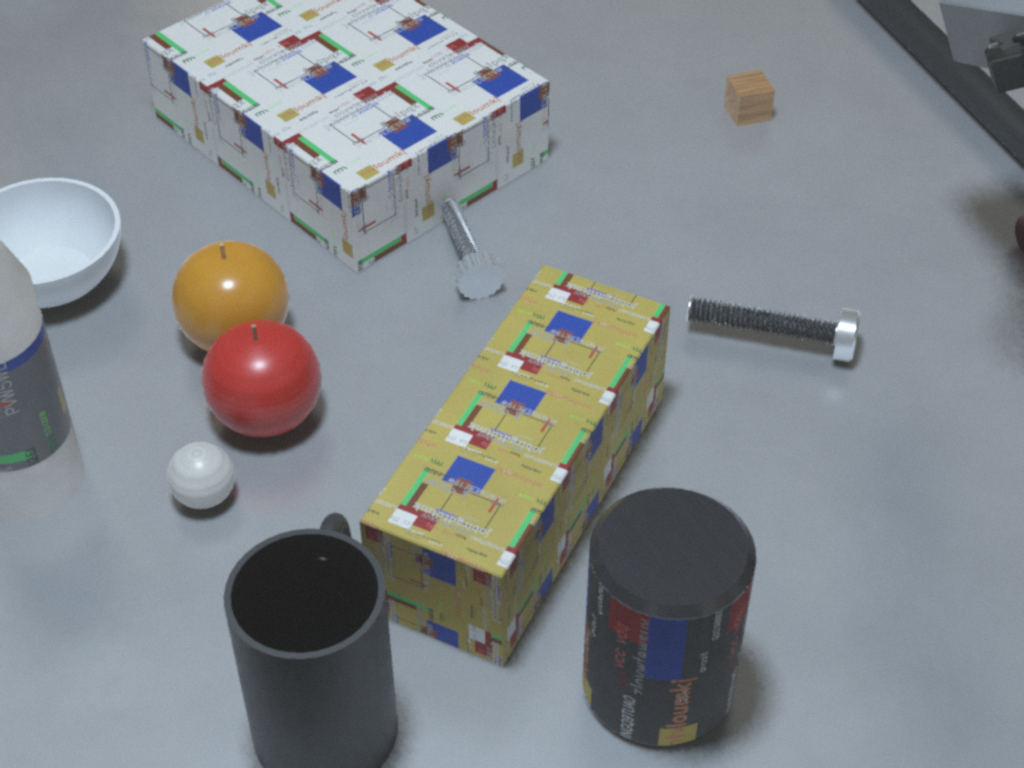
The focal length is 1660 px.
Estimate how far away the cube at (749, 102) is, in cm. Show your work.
Real span: about 3.5 cm
Opposite edges: (745, 72), (753, 123)
Apparent span = sqrt((753 - 745)^2 + (123 - 72)^2) = 52 px
Depth = focal length * real span / apparent span = 1660 * 3.5 / 52 = 111.7 cm
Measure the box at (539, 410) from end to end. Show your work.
Real span: about 21.5 cm
Opposite edges: (410, 628), (612, 288)
Apparent span = sqrt((612 - 410)^2 + (628 - 288)^2) = 395 px
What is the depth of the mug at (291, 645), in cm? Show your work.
Real span: about 6.7 cm
Opposite edges: (233, 651), (389, 637)
Apparent span = sqrt((389 - 233)^2 + (651 - 637)^2) = 157 px
Depth = focal length * real span / apparent span = 1660 * 6.7 / 157 = 70.8 cm
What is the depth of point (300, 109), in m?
1.029
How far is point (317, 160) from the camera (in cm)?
99.4
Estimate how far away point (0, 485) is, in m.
0.863
